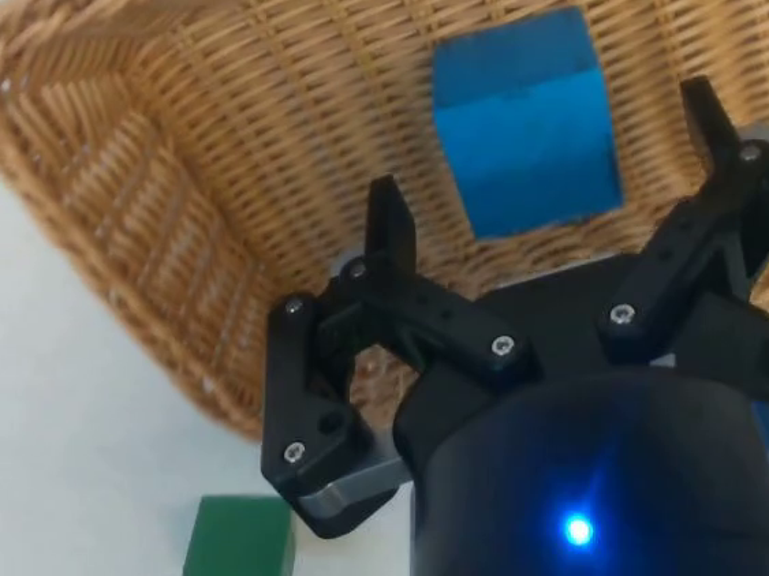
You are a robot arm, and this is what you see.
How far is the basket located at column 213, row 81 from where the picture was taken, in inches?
11.5in.
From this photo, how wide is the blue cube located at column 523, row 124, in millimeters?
50mm.
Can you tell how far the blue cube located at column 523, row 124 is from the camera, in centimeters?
24.4cm.
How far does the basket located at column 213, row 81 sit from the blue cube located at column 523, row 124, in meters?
0.117m.
